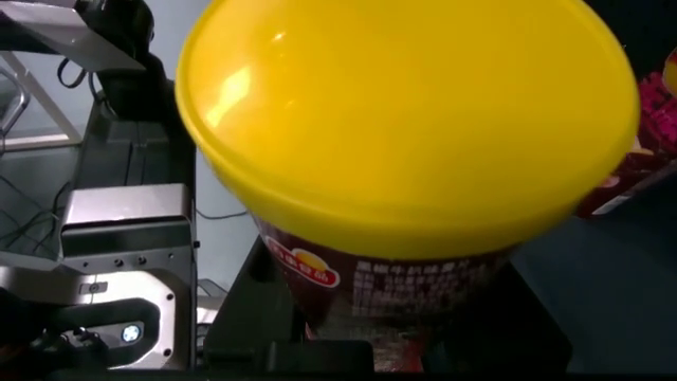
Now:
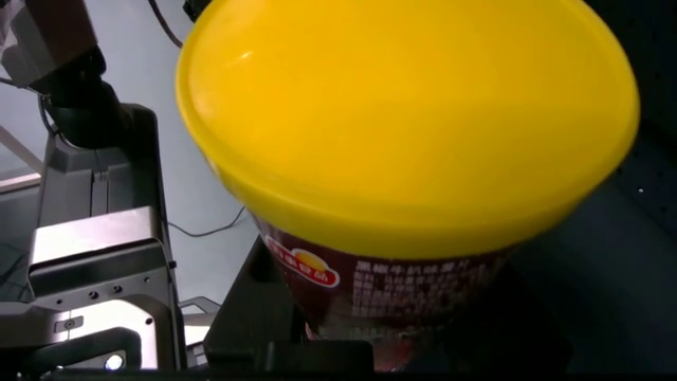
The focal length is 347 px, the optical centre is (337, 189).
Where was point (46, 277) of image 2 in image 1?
[76, 239]
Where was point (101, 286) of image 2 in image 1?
[126, 255]
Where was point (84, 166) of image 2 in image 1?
[124, 136]
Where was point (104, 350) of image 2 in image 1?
[123, 319]
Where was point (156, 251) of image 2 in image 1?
[183, 228]
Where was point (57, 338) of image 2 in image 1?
[81, 299]
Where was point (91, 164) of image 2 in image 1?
[131, 135]
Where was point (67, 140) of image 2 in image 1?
[111, 108]
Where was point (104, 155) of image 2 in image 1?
[144, 128]
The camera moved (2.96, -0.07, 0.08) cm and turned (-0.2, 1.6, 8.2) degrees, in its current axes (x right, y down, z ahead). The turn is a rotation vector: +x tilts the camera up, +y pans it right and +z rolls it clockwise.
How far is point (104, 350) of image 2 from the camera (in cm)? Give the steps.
In image 1: (123, 319)
Lens distortion: small
Corrected for the turn = (123, 319) rotated by (0.2, -1.6, -8.2) degrees = (131, 350)
Shift in x = 131 - 104 = 27 px
Pixels from centre = 131 - 337 = -206 px
Depth = (focal length × move right - pixels from centre × move ahead) / shift = (347 × 2.96 - (-206) × 0.08) / 27 = (1027.12 - (-16.48)) / 27 = 1043.6 / 27 = 38.7 cm
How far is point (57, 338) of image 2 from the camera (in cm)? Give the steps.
In image 1: (81, 299)
Lens distortion: small
Corrected for the turn = (81, 299) rotated by (0.2, -1.6, -8.2) degrees = (85, 337)
Shift in x = 85 - 57 = 28 px
Pixels from centre = 85 - 337 = -252 px
Depth = (focal length × move right - pixels from centre × move ahead) / shift = (347 × 2.96 - (-252) × 0.08) / 28 = (1027.12 - (-20.16)) / 28 = 1047.28 / 28 = 37.4 cm
